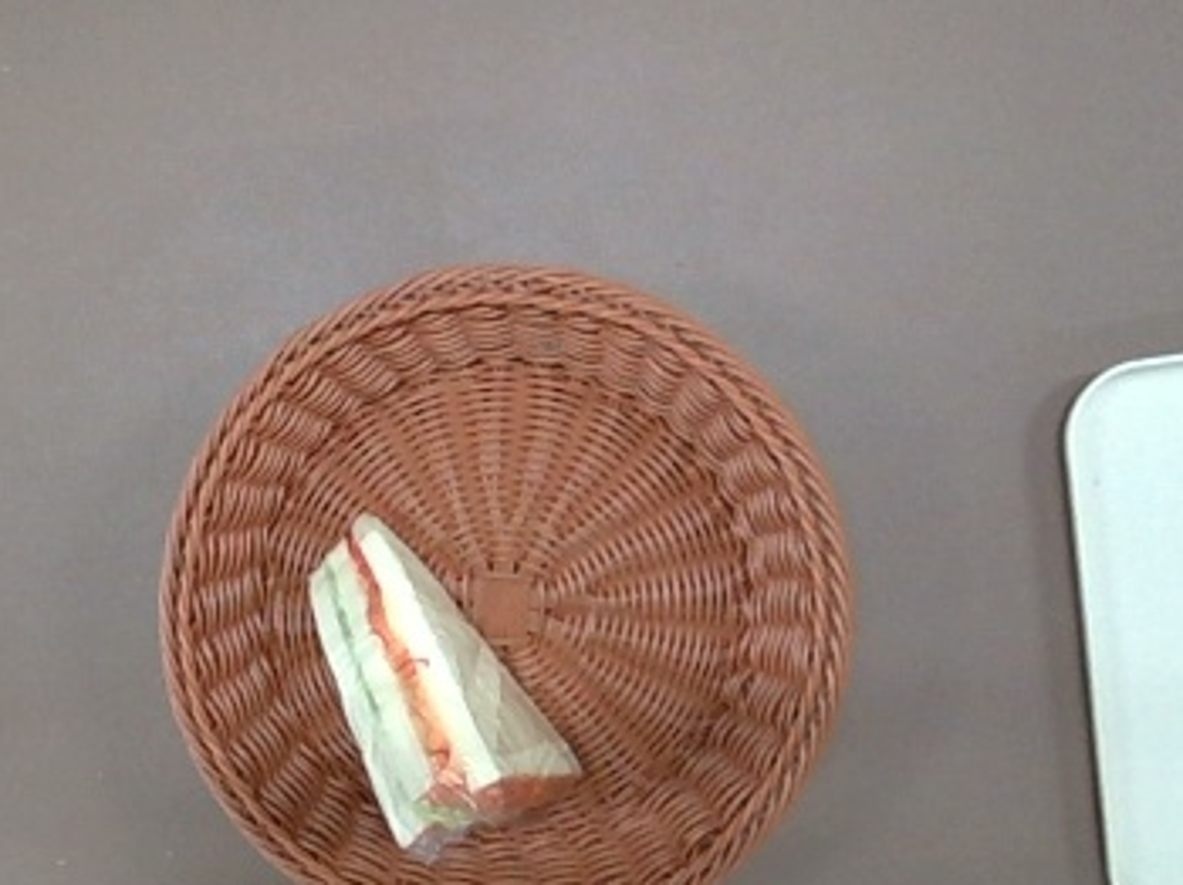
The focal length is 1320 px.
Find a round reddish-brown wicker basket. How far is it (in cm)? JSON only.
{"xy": [616, 498], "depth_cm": 58.5}
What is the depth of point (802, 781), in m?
0.558
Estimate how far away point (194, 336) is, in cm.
60.5
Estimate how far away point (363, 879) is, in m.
0.579
